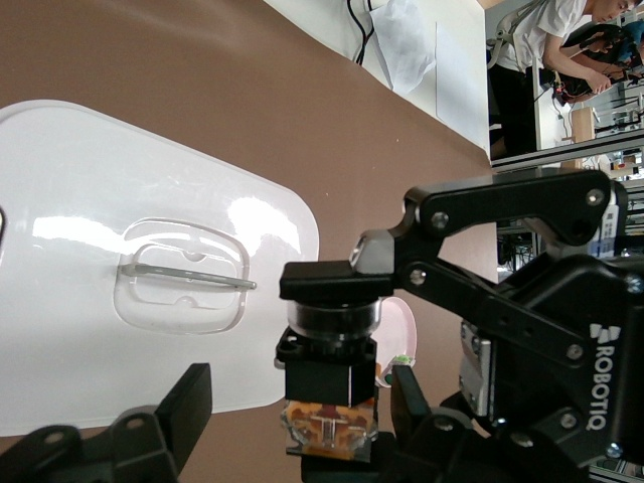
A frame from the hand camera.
Figure out the distance from the fingertips to the switch at pixel (327, 386). Use cm. Leave out the unit. Answer: 3.9
If the hand keeps moving straight where it points, how far until the fingertips are level with the box at pixel (121, 231) (cm)? Leave out the unit. Answer: 14.2
sideways + vertical offset from gripper axis to the box at pixel (121, 231)
Use cm. Leave out the unit. Count right and up as positive. Answer: (-14.8, 6.1)
